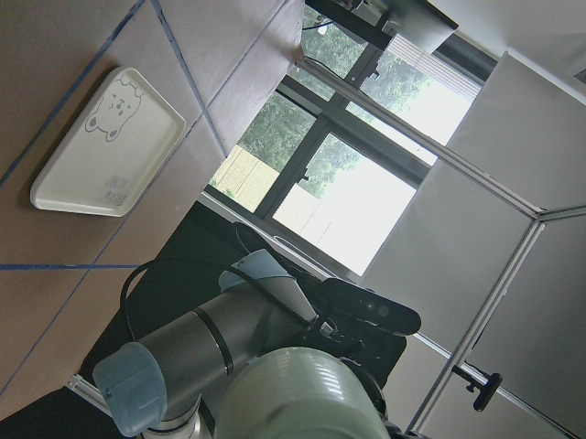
Depth estimate for pixel (92, 110), please. Answer in centimetres.

53.0 cm.

Depth estimate for pixel (402, 312), please. Answer in centimetres.

37.9 cm.

Depth estimate for pixel (539, 56), please. Answer in centimetres.

246.9 cm.

Depth estimate for pixel (11, 396), please. Answer in centimetres.

88.5 cm.

Depth estimate for pixel (30, 343), please. Answer in centimetres.

81.4 cm.

Depth estimate for pixel (63, 200), please. Answer in centimetres.

61.4 cm.

Tell me if pixel (491, 53) is nearer to the camera than 130 cm. True or false?

False.

